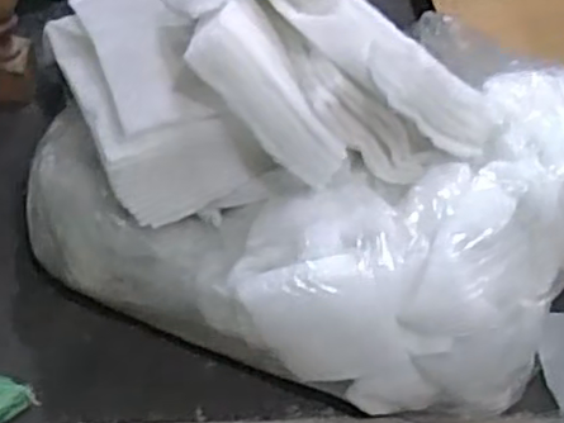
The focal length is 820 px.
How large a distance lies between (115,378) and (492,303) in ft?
2.06

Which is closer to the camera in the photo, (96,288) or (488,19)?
(96,288)

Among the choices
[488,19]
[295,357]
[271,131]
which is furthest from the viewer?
[488,19]

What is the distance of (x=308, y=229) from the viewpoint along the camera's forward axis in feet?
3.94

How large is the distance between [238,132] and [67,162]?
335mm

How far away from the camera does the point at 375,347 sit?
121.1 centimetres

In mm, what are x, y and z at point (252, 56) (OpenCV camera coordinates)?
(-40, -205, 1110)

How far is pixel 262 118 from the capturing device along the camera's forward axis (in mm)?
1121

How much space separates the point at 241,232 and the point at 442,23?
2.340 ft

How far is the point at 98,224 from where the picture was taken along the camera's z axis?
1.28m

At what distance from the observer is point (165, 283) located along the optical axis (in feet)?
4.20

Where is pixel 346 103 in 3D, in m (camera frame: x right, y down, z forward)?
(0.087, -0.147, 1.158)

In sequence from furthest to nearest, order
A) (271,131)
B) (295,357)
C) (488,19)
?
(488,19) > (295,357) > (271,131)

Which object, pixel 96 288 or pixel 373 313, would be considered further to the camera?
pixel 96 288

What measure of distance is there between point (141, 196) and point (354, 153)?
31.6cm

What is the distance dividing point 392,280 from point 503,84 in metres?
0.37

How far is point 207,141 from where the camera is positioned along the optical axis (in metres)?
1.19

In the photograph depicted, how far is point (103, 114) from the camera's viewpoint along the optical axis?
4.036ft

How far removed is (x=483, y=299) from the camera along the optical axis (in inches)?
46.84

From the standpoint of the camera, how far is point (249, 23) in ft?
3.73

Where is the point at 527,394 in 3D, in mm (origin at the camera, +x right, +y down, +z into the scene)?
(406, 306, 1402)

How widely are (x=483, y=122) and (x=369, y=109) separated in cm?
18.6

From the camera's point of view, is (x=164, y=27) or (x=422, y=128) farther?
(x=164, y=27)
